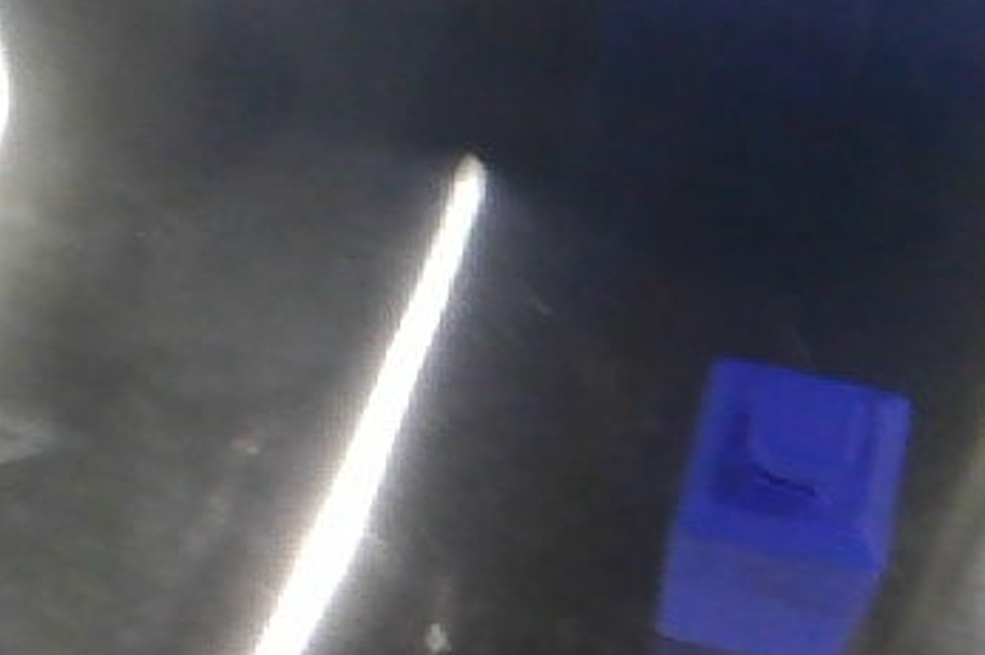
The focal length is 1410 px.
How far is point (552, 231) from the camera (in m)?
0.431
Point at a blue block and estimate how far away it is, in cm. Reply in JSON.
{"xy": [787, 508], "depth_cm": 31.0}
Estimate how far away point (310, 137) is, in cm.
44.2
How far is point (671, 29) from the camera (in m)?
0.477
